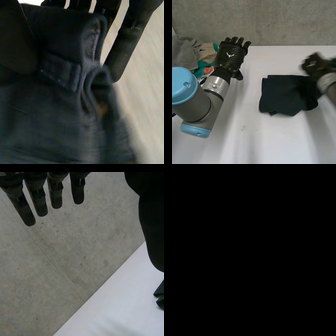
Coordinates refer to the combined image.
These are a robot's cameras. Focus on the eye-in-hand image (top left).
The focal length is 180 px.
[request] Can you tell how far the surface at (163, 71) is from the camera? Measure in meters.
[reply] 0.565 meters
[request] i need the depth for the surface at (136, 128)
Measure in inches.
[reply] 23.7 inches
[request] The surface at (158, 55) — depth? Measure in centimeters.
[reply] 56.4 centimeters
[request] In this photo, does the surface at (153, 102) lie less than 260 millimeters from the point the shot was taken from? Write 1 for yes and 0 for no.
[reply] 0
